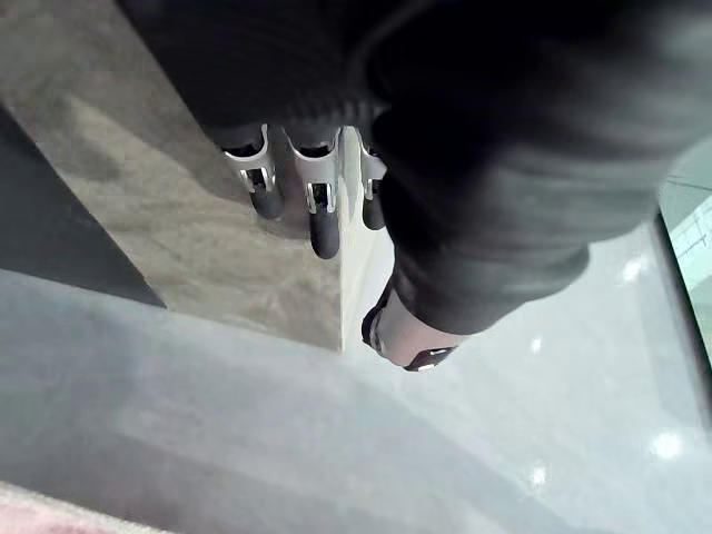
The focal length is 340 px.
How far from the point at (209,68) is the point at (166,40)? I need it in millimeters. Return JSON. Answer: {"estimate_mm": 9}
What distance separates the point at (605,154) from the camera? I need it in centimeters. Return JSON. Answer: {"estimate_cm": 4.7}
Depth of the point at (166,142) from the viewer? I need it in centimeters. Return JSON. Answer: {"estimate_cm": 13.4}
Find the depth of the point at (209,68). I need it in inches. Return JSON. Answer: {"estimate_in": 2.9}
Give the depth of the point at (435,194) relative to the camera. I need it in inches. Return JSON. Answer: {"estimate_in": 2.4}
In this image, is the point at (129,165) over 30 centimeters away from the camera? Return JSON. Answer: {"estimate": false}
